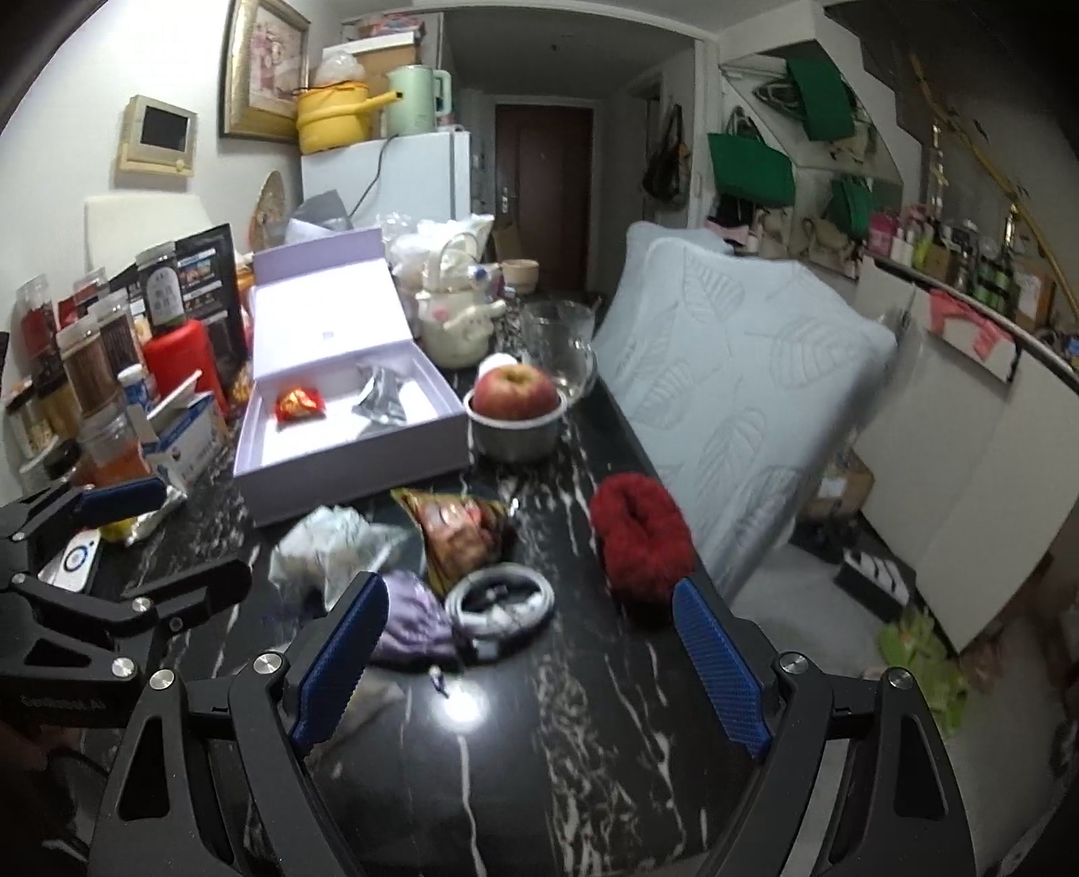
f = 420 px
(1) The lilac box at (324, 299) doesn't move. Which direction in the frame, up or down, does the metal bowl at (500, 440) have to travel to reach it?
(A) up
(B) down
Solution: (A)
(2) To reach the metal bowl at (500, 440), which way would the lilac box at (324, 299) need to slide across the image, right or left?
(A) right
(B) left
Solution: (A)
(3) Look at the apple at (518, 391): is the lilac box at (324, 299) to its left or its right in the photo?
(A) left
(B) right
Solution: (A)
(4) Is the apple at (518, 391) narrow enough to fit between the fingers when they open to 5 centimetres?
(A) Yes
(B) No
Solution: (B)
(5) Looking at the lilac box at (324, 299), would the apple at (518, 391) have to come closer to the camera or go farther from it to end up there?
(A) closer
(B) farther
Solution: (B)
